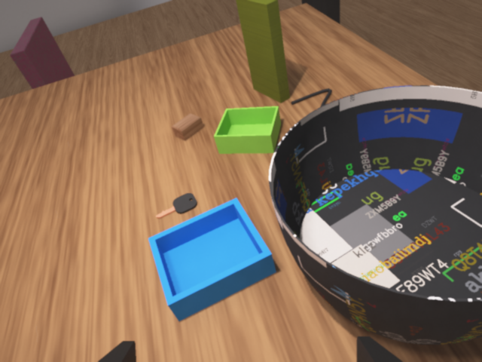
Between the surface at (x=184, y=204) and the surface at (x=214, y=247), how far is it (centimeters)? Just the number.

7.6

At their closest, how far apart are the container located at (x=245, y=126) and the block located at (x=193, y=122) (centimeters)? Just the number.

3.8

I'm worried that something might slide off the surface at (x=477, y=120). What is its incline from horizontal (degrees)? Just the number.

85

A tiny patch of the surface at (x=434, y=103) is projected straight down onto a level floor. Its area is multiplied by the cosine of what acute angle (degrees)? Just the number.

87

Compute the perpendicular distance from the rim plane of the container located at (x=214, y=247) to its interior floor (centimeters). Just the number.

2.2

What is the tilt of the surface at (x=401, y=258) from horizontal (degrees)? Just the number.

0

